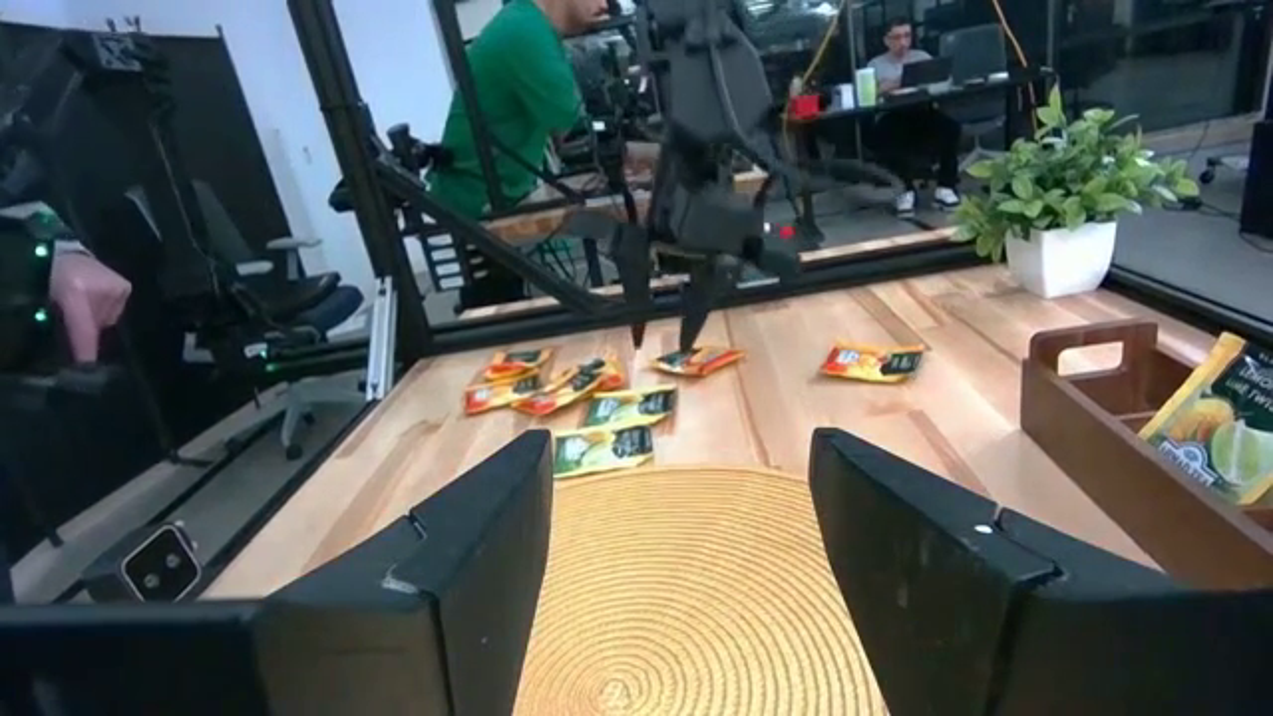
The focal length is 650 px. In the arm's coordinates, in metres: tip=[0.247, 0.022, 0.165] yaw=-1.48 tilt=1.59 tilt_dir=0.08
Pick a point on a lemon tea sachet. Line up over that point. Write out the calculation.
Lemon tea sachet: at (1208, 428)
Spot straight below the gripper: below the image
Gap right in the image ≈ 0.228 m
Gap up in the image ≈ 0.166 m
Image right, in the arm's axes = (cos(yaw), sin(yaw)) = (cos(-1.48), sin(-1.48)) = (0.091, -0.996)
Image up, in the arm's axes = (-sin(yaw), cos(yaw)) = (0.996, 0.091)
Move = gap right × image right + gap up × image up = 0.228 × (0.091, -0.996) + 0.166 × (0.996, 0.091) = (0.186, -0.212) m
Target = tip + move = (0.247, 0.022) + (0.186, -0.212) = (0.433, -0.190) m
Distance to move = √(0.186² + (-0.212)²) = 0.282 m
Lined up before moving (within 0.02 m)? 0.282 ≥ 0.02, so no
